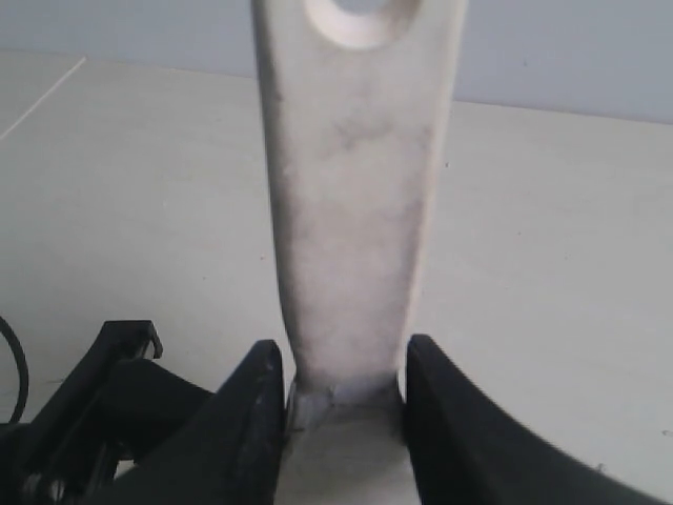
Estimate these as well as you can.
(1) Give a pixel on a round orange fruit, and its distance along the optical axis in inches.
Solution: No round orange fruit visible
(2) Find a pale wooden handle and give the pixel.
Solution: (352, 210)
